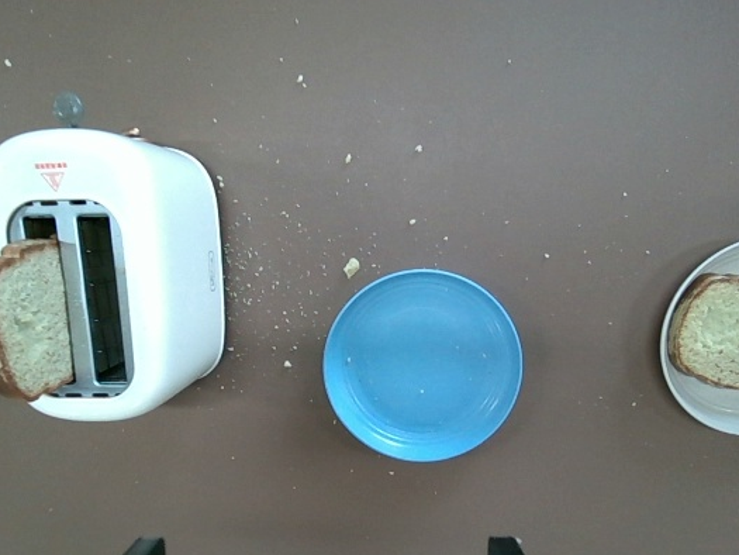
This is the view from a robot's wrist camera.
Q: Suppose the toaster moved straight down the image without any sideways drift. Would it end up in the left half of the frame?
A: yes
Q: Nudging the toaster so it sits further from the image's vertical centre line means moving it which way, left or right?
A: left
